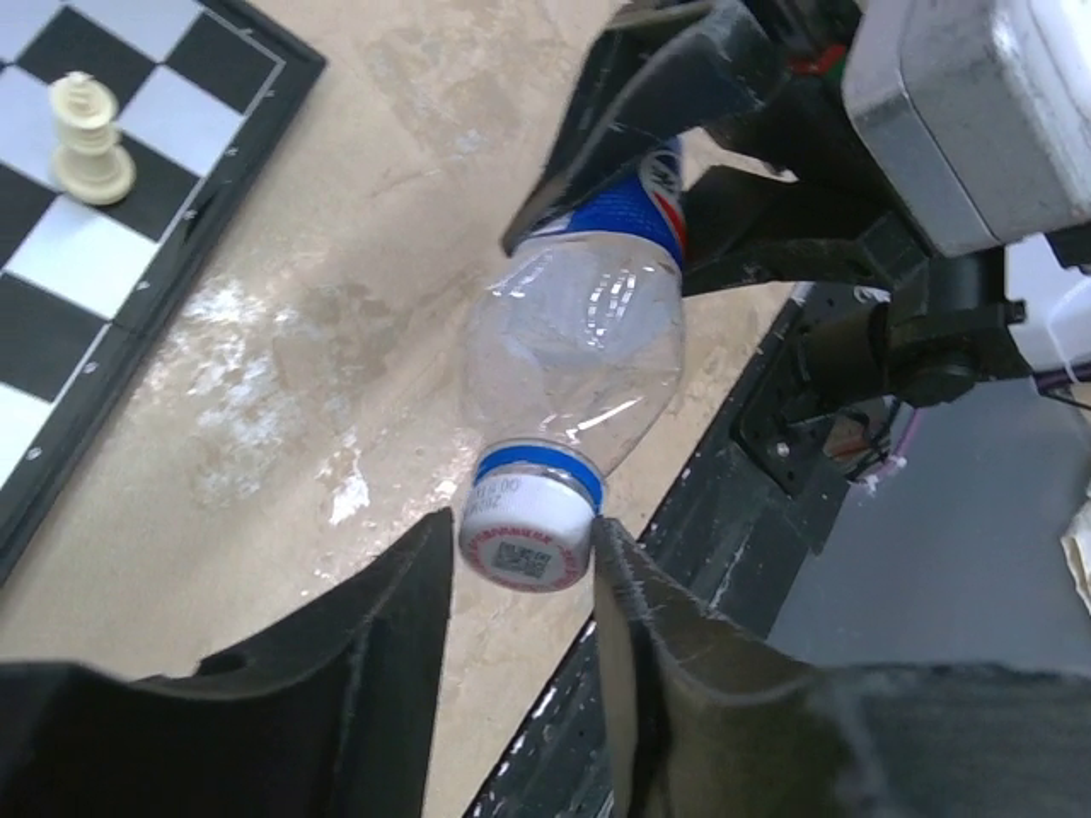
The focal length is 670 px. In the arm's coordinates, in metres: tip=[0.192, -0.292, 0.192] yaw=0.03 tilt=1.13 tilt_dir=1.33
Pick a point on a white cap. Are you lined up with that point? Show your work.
White cap: at (524, 535)
Where the gripper would land if lowered vertically: (519, 524)
Offset right in the picture ~ -0.006 m
Offset up in the picture ~ -0.003 m
Picture right, in the arm's axes = (cos(yaw), sin(yaw)) = (cos(0.03), sin(0.03)) = (1.000, 0.030)
Picture up, in the arm's axes = (-sin(yaw), cos(yaw)) = (-0.030, 1.000)
Move = offset right * picture right + offset up * picture up = -0.006 * (1.000, 0.030) + (-0.003) * (-0.030, 1.000) = (-0.006, -0.003) m
New position = tip + move = (0.192, -0.292) + (-0.006, -0.003) = (0.186, -0.295) m
Distance to move = sqrt((-0.006)**2 + (-0.003)**2) = 0.007 m
Lined up (within 0.02 m)? 0.007 < 0.02, so yes
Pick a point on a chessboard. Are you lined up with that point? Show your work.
Chessboard: at (210, 80)
Where the gripper would land if lowered vertically: (519, 524)
Offset right in the picture ~ -0.074 m
Offset up in the picture ~ 0.192 m
Picture right, in the arm's axes = (cos(yaw), sin(yaw)) = (cos(0.03), sin(0.03)) = (1.000, 0.030)
Picture up, in the arm's axes = (-sin(yaw), cos(yaw)) = (-0.030, 1.000)
Move = offset right * picture right + offset up * picture up = -0.074 * (1.000, 0.030) + 0.192 * (-0.030, 1.000) = (-0.080, 0.190) m
New position = tip + move = (0.192, -0.292) + (-0.080, 0.190) = (0.112, -0.102) m
Distance to move = sqrt((-0.080)**2 + 0.190**2) = 0.206 m
Lined up (within 0.02 m)? 0.206 >= 0.02, so no
